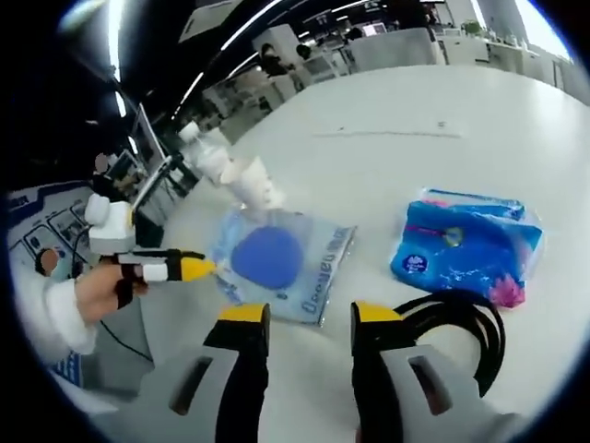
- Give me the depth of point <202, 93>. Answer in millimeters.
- approximately 3936 millimeters
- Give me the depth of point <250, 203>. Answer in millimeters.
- approximately 274 millimeters
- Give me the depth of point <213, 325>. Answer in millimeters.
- approximately 202 millimeters
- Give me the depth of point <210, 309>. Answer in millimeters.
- approximately 221 millimeters
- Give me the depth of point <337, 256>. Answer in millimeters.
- approximately 168 millimeters
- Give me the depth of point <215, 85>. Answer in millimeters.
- approximately 3938 millimeters
